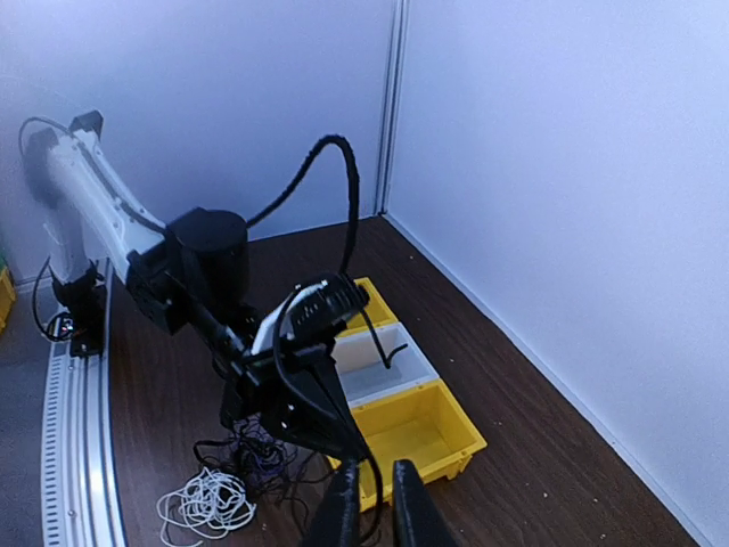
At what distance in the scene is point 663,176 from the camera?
39.8cm

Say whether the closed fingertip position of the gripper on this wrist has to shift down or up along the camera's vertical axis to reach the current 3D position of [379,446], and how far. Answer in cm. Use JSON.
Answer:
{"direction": "down", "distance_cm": 19.0}

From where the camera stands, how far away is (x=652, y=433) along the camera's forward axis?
1.513 ft

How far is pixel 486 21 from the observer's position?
58.5cm

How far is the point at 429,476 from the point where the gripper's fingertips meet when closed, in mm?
423

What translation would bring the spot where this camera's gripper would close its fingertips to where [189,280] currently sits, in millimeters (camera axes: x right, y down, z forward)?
(-146, -47, 196)

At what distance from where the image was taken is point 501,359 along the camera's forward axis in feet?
2.158

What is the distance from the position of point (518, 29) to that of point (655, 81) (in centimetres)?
26.2

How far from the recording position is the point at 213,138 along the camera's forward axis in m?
0.766

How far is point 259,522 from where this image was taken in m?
0.397

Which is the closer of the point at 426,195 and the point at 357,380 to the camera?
the point at 357,380

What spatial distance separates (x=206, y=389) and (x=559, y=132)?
2.253 ft

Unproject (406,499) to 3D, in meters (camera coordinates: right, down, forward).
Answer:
(0.008, 0.050, 0.074)

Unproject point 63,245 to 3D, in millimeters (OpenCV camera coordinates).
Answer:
(-477, -40, 470)

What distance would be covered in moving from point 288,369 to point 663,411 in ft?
1.816

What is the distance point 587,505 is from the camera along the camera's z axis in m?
0.425

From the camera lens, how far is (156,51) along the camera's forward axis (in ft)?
1.960

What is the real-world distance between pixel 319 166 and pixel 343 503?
0.923 m

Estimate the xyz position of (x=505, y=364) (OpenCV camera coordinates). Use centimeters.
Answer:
(24.1, 16.6, 65.0)

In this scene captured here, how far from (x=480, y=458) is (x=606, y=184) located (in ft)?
1.438

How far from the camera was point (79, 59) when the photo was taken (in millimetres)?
521

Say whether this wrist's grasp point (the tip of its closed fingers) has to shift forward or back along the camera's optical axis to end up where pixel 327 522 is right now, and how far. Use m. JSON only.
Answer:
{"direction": "back", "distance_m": 0.028}

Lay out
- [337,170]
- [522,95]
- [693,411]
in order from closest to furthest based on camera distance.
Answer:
[693,411] → [522,95] → [337,170]

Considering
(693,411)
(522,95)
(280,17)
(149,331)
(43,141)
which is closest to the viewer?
(43,141)

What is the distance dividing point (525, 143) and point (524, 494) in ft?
1.813

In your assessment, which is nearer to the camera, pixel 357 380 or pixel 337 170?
pixel 357 380

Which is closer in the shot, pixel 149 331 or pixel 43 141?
pixel 43 141
